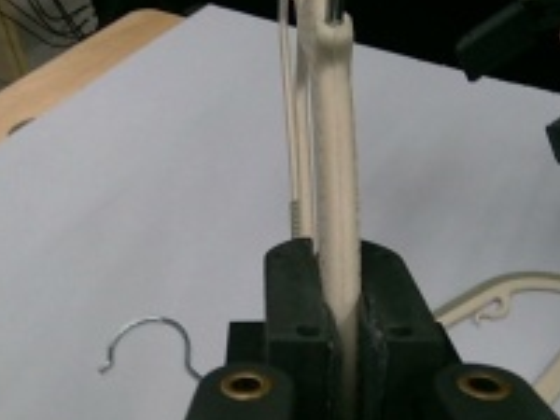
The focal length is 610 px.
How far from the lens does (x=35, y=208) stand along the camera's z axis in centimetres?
44.0

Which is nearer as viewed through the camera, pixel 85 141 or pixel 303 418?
pixel 303 418

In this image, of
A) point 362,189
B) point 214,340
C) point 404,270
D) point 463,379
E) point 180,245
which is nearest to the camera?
point 463,379

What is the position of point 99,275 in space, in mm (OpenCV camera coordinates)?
(-118, 43, 392)

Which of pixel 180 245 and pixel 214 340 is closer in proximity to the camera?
pixel 214 340

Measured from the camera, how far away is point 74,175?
0.468 m

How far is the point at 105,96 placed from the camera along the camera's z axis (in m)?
0.549

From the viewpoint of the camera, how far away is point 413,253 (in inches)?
15.85

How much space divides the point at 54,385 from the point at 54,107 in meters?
0.287

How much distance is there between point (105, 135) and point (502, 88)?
346 millimetres

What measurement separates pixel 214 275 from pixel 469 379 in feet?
1.070

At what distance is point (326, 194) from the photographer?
9.2 cm

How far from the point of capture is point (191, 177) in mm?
465

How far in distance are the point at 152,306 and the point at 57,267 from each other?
0.077 m

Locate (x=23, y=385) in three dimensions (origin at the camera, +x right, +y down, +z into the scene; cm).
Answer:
(-14.4, 9.8, 33.1)

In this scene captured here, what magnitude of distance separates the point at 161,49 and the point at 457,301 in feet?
1.288

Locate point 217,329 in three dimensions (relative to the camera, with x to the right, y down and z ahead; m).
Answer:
(-0.038, 0.071, 0.360)

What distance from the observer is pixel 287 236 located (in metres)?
0.416

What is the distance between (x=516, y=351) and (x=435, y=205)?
0.127 m

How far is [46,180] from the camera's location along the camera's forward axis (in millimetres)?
465

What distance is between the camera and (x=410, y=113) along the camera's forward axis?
0.521 metres

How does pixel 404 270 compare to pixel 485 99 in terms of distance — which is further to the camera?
pixel 485 99

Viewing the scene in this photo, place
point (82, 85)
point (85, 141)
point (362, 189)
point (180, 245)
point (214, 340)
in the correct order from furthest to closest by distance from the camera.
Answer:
point (82, 85), point (85, 141), point (362, 189), point (180, 245), point (214, 340)
